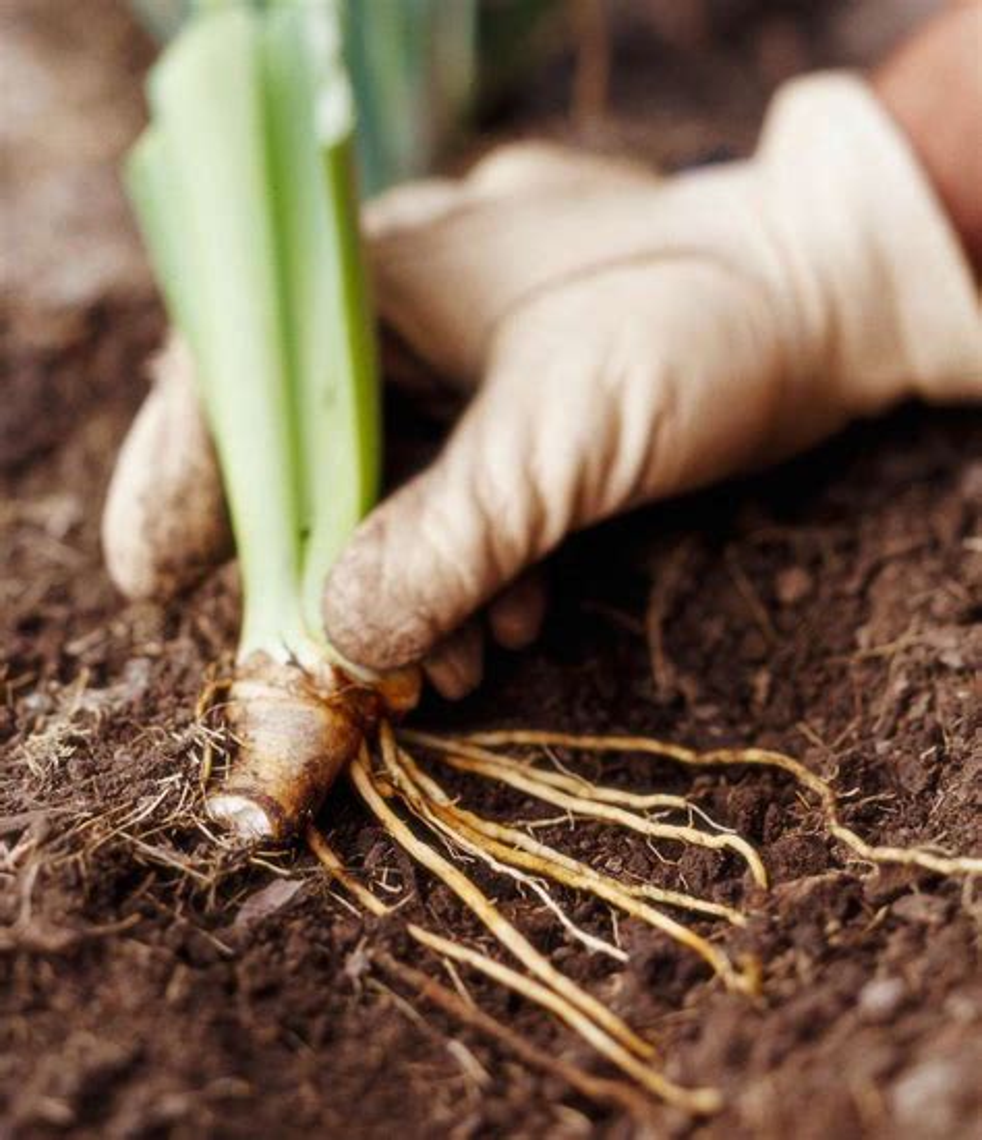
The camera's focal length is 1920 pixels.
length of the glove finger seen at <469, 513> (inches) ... 2.9
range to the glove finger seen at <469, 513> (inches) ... 14.2
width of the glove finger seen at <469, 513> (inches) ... 1.3
